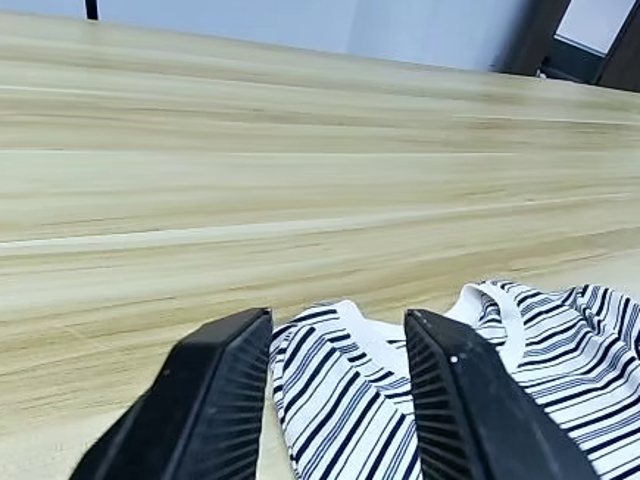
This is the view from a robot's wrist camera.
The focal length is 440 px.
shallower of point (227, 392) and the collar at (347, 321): point (227, 392)
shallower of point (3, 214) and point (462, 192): point (3, 214)
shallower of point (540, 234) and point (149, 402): point (149, 402)
